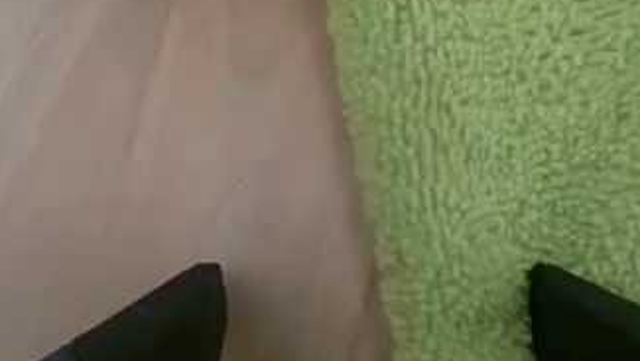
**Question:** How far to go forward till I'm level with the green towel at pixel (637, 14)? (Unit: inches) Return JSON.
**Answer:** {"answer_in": 1.1}

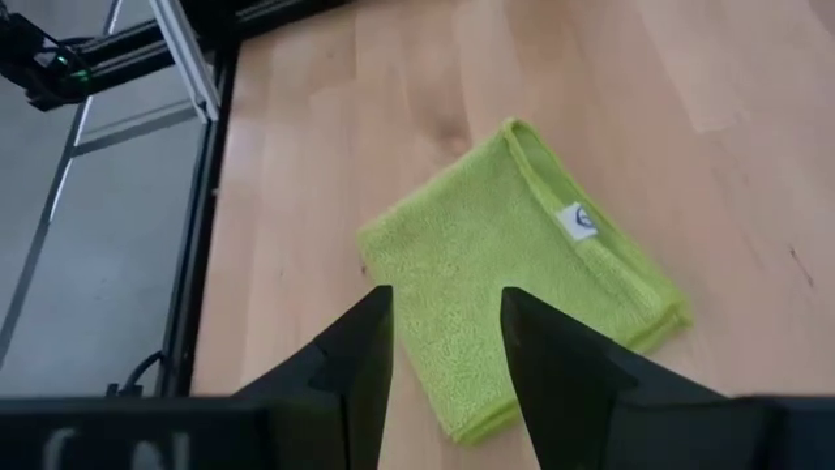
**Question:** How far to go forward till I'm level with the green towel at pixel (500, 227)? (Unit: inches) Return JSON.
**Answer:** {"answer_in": 7.3}

